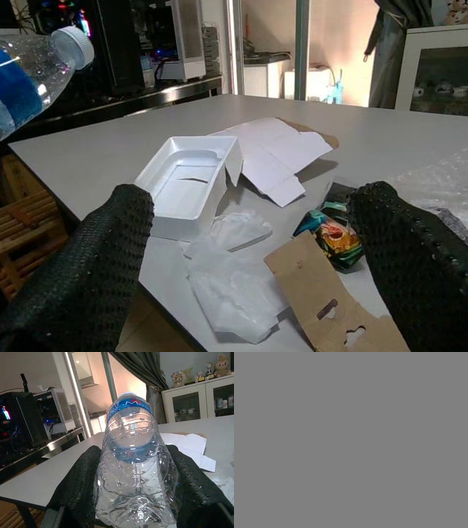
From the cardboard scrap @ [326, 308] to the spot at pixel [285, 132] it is 273 mm.
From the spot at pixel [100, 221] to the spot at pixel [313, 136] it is 367 mm.
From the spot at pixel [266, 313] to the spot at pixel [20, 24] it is 1539 mm.
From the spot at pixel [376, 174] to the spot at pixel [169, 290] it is 290 mm.
